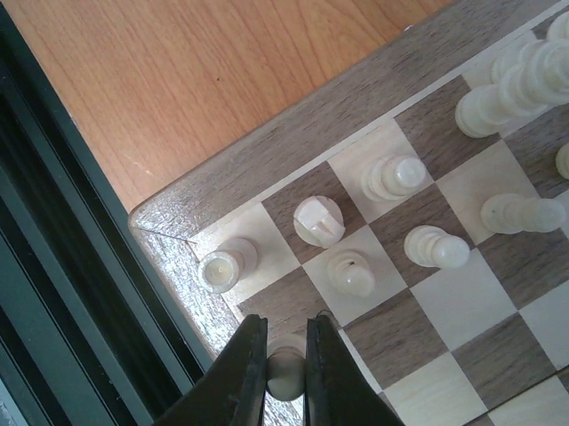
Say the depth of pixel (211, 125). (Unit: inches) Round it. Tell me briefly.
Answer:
The camera sees pixel (211, 125) at a depth of 6 in.
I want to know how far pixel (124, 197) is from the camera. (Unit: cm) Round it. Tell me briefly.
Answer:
Pixel (124, 197) is at a depth of 17 cm.
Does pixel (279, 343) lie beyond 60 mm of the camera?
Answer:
Yep.
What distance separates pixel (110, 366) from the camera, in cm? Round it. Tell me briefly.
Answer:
Pixel (110, 366) lies at roughly 17 cm from the camera.
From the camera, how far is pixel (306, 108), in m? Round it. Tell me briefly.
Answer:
The distance from the camera to pixel (306, 108) is 0.14 m.
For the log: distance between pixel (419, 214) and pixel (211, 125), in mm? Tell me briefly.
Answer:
The distance from pixel (419, 214) to pixel (211, 125) is 100 mm.
